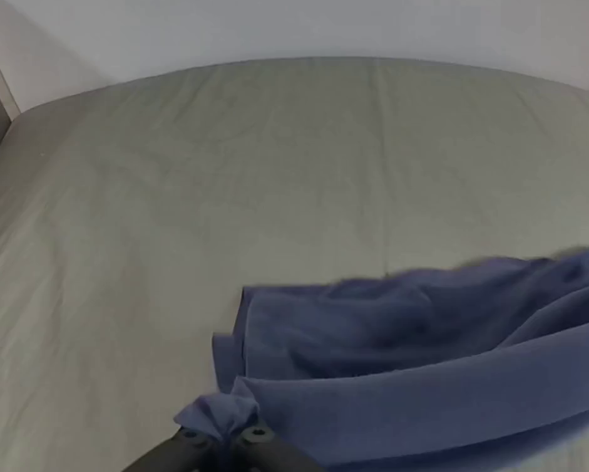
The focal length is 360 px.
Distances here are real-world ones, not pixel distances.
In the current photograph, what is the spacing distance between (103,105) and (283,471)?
62.7 cm

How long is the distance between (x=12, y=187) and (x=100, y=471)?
41.2 centimetres

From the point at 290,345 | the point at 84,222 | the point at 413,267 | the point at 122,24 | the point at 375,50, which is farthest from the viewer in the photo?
the point at 375,50

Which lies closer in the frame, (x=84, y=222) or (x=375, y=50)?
(x=84, y=222)

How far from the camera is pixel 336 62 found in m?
0.60

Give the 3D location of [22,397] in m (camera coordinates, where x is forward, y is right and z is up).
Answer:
(0.194, -0.200, -0.121)

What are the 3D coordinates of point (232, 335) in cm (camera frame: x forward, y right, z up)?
(23.7, -4.2, -6.8)

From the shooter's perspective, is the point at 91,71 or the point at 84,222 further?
the point at 91,71

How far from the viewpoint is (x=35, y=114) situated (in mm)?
559

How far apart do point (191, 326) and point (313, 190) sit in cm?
17.6

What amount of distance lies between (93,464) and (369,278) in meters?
0.24

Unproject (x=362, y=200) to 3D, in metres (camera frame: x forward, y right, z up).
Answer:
(0.339, 0.065, 0.034)

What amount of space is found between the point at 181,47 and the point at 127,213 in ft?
1.38

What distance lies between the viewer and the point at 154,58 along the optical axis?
1.947 ft

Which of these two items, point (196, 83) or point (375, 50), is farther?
point (375, 50)

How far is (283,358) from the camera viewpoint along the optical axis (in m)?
0.20

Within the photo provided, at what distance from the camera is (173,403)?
20.5cm

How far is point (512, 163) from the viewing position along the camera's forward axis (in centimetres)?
39.4

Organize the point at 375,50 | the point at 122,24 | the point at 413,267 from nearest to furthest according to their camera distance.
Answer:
the point at 413,267
the point at 122,24
the point at 375,50

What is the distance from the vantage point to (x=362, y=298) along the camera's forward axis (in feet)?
0.82

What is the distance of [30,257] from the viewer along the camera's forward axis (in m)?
0.29

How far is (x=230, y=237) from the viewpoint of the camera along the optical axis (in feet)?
1.00

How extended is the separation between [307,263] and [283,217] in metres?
0.06
